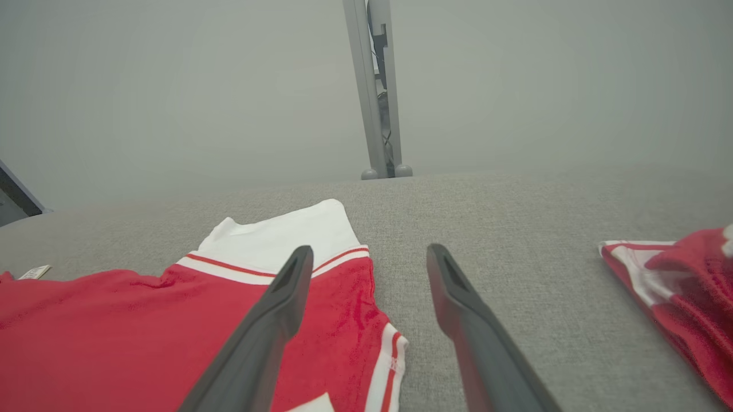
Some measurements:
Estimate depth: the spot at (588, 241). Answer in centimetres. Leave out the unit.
20.2
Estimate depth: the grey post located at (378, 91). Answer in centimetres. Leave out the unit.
53.9
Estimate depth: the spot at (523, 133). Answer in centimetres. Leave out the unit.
54.9
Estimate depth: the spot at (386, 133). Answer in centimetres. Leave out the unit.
58.9
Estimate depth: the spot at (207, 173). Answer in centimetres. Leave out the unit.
66.8
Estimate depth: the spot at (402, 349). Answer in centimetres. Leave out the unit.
14.6
